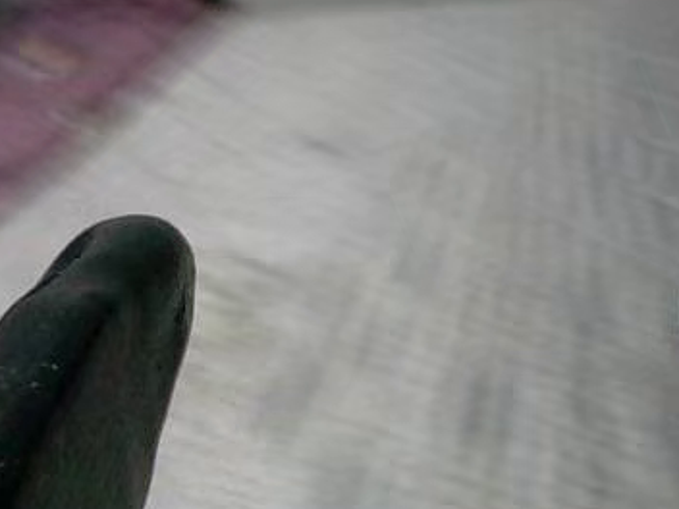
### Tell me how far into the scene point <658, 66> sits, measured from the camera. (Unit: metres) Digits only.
1.004

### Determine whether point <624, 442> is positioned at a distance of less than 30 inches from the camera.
Yes

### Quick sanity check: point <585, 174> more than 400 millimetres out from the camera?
Yes

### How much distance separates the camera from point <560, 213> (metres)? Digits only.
0.779

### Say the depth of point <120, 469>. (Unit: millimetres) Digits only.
81

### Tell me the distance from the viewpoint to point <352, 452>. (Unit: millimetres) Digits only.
582

